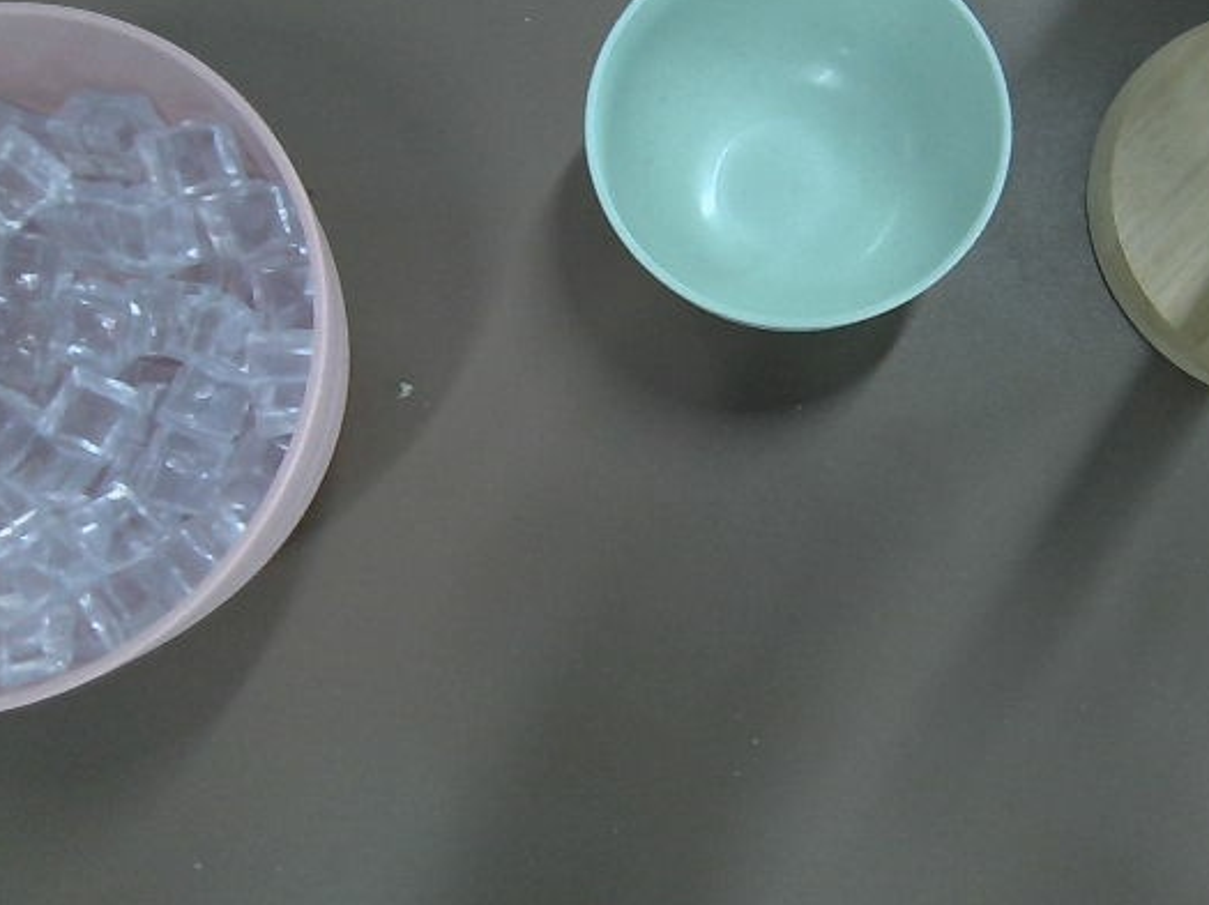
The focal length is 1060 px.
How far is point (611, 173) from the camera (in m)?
0.345
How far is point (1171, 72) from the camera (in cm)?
38.9
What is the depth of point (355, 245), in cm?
39.1
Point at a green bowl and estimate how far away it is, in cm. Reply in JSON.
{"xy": [797, 111], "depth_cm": 38.7}
